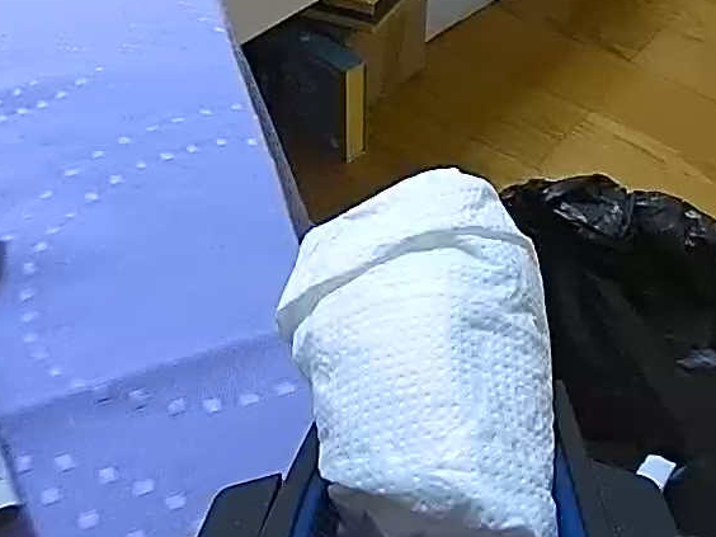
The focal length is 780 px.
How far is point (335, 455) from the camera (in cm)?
9.3
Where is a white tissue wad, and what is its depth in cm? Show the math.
Position in the image: (413, 325)
Edges: (318, 431), (550, 364)
Apparent size = √((550 − 318)² + (431 − 364)²) = 241 px
Actual size ≈ 3.2 cm
Depth = focal length × actual size ÷ apparent size = 780 × 3.2 ÷ 241 = 10.4 cm
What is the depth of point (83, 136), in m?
0.21
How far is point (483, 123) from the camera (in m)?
1.18
